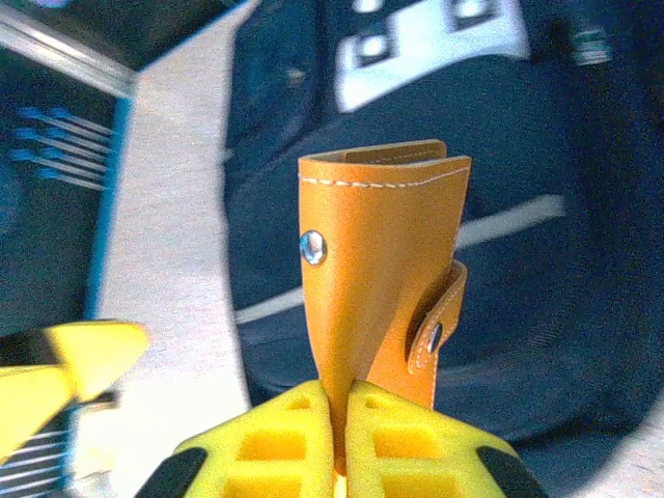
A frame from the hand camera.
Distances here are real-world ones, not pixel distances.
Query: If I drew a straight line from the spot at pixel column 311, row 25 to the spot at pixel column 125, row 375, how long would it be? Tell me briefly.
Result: Just about 20.3 inches.
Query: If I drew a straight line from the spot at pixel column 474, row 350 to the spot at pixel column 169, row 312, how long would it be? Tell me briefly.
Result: Just about 17.2 inches.
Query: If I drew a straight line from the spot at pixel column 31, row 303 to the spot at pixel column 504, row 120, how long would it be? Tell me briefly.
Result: Just about 29.6 inches.
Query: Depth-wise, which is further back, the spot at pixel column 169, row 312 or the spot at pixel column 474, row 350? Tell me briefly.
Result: The spot at pixel column 169, row 312, by depth.
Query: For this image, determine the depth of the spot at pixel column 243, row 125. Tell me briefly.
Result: I'd say 14.0 inches.
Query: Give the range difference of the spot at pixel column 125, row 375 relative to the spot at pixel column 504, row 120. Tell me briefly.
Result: Roughly 14.6 inches farther from the camera.
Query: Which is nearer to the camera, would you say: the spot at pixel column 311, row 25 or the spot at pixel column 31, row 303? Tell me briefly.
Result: Should be the spot at pixel column 311, row 25.
